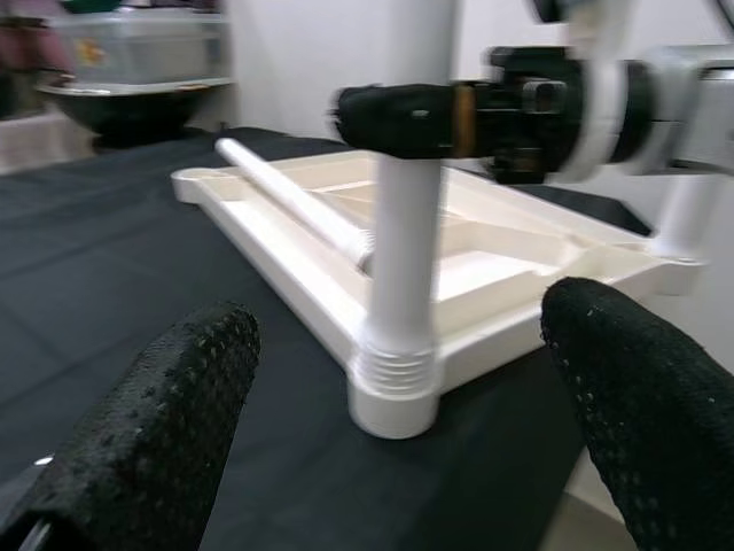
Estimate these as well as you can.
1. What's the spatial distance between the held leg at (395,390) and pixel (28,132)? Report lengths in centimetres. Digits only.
117.6
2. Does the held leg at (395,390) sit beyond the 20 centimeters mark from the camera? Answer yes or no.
Yes.
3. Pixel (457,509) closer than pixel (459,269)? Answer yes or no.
Yes.
